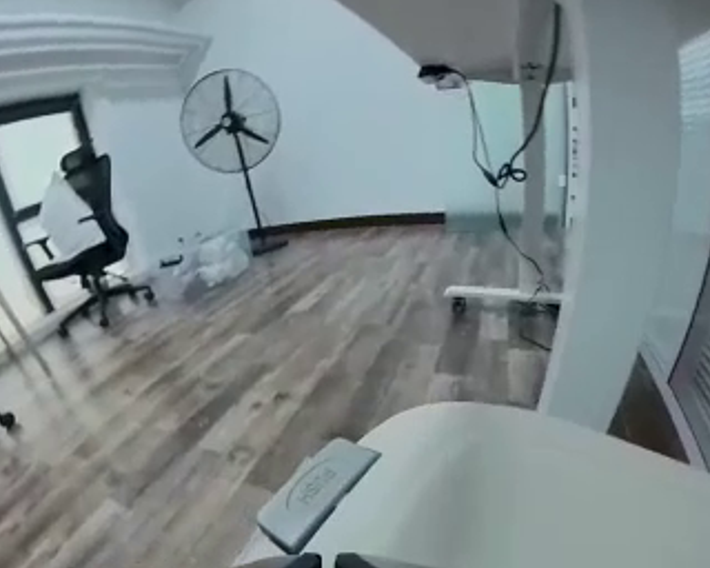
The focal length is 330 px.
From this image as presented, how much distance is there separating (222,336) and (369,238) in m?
1.467

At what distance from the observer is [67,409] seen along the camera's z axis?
88.7 cm

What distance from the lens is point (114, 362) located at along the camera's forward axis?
1.166m

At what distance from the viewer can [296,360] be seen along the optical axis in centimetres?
98.3

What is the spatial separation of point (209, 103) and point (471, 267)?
2.099 m

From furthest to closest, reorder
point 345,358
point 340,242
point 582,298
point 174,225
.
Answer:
1. point 174,225
2. point 340,242
3. point 345,358
4. point 582,298

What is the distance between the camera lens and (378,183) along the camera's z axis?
2785mm

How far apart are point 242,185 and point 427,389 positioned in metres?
3.003

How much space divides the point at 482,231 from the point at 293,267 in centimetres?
132.9

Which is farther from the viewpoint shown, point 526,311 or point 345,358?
point 526,311

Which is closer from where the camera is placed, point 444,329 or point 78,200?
point 444,329

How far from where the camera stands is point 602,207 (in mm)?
211

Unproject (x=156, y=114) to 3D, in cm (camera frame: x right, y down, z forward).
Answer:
(-171.9, -161.4, 275.9)

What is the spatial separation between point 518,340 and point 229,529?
0.915 meters

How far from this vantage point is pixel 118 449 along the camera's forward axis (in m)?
0.684

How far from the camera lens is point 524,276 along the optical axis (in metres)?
1.068

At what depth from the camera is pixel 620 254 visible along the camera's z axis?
0.699ft

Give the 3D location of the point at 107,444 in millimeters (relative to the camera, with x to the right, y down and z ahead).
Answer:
(-682, 397, 704)

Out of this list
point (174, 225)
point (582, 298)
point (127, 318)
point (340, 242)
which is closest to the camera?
point (582, 298)

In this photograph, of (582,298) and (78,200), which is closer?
(582,298)

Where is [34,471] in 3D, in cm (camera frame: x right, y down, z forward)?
(-92.4, 46.1, 61.5)

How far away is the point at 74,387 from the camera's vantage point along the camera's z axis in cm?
102.8

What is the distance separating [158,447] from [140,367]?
1.717ft
